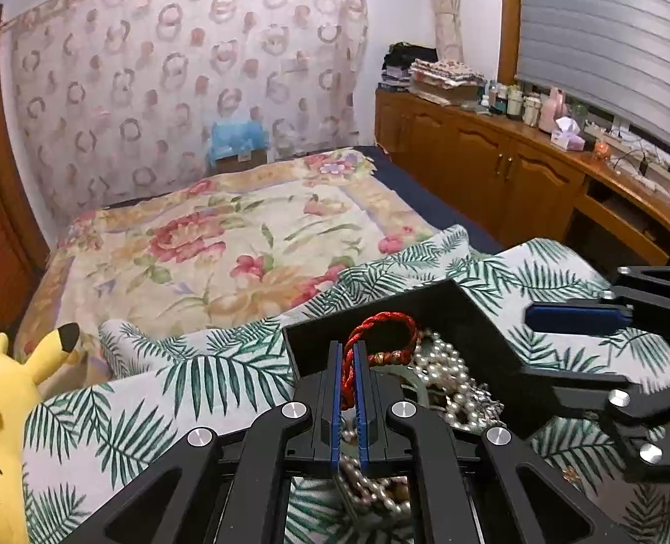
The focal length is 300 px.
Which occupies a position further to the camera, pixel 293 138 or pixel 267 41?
pixel 293 138

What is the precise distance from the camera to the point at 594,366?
200 millimetres

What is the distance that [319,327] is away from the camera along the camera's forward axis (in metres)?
0.189

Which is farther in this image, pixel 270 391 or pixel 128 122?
pixel 128 122

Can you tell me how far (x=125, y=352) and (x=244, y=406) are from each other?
396mm

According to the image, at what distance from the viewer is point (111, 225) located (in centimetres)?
93.4

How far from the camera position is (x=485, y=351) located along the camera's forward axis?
0.616 feet

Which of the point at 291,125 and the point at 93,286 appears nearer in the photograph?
the point at 93,286

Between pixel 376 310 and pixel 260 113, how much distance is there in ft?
6.113

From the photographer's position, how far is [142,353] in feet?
1.431

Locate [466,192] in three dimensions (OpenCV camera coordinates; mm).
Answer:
(690, -425, 1464)

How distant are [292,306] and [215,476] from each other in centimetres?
58.2

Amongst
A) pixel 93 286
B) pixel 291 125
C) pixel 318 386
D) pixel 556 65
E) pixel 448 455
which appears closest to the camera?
pixel 448 455

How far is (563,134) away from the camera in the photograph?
2.904 ft

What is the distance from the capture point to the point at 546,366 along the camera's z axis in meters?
0.210

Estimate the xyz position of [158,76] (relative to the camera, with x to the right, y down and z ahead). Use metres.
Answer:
(-1.019, -1.113, 1.253)

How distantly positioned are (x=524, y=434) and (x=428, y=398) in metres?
0.074

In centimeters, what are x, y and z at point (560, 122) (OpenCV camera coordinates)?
(93.9, -63.6, 90.0)

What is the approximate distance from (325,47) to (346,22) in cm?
23.0

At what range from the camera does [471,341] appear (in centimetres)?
20.1

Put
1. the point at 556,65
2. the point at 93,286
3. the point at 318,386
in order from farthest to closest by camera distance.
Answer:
the point at 556,65
the point at 93,286
the point at 318,386

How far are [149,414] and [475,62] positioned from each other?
7.112ft

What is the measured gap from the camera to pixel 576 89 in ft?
3.188
